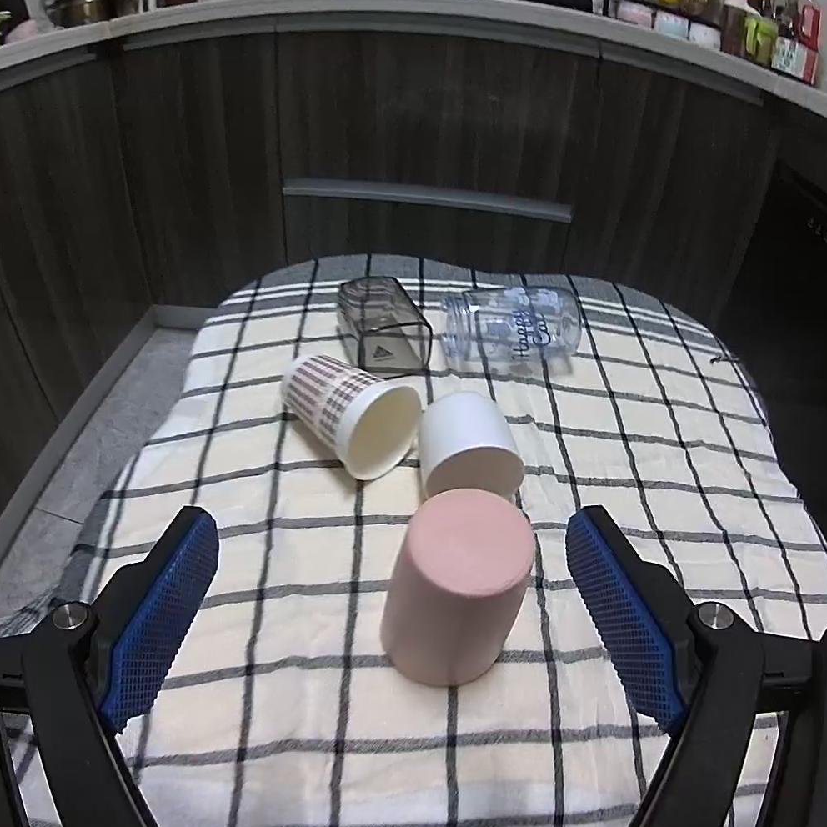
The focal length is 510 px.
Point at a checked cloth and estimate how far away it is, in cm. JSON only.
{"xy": [288, 764], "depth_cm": 21.1}
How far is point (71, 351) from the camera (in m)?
0.919
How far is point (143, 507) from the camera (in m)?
0.334
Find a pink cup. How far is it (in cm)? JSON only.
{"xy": [464, 560], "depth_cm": 20.4}
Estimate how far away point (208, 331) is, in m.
0.500
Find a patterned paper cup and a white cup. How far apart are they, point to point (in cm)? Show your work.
Patterned paper cup: at (367, 417), depth ~ 33.4 cm
White cup: at (464, 443), depth ~ 31.5 cm
Offset across the image ~ 6.3 cm
Depth offset = 33.4 - 31.5 = 1.9 cm
Straight-line distance = sqrt(offset across the image**2 + depth offset**2) = sqrt(6.3**2 + 1.9**2) = 6.6 cm
